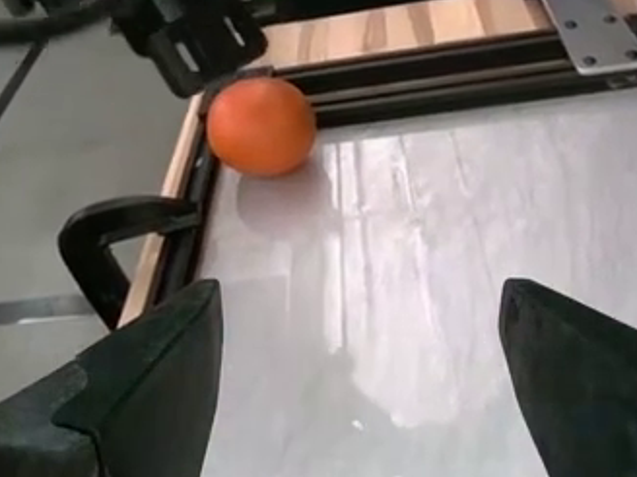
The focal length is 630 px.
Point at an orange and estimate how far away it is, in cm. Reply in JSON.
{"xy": [261, 117], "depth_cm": 43.5}
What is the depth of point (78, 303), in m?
1.59
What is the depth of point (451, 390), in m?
0.32
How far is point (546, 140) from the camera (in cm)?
44.4
